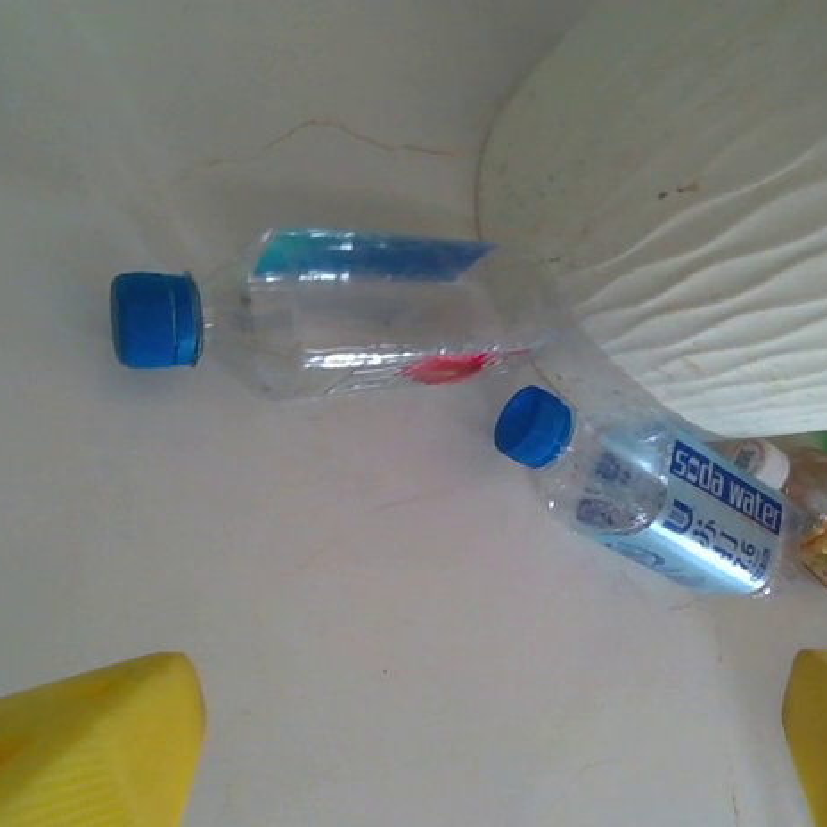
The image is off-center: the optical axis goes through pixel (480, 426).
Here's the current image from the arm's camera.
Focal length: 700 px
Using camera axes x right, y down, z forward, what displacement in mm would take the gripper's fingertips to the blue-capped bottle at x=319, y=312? -54, -72, 136
